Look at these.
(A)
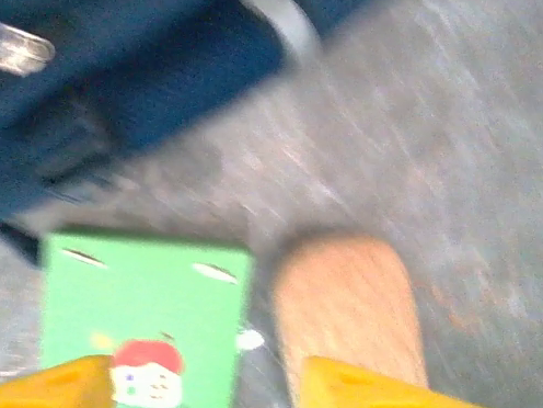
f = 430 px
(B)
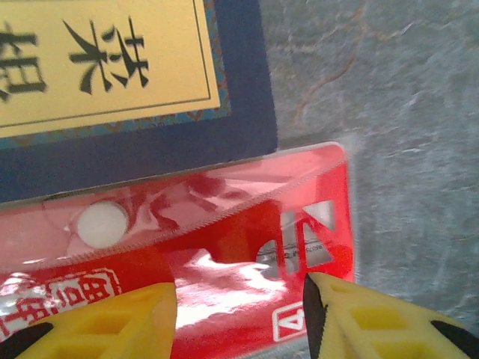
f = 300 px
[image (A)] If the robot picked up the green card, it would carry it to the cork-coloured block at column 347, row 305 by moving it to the right in the frame.
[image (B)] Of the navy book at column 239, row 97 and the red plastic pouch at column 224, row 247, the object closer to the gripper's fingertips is the red plastic pouch.
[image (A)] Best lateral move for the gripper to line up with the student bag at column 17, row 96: left.
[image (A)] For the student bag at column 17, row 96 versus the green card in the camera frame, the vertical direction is up.
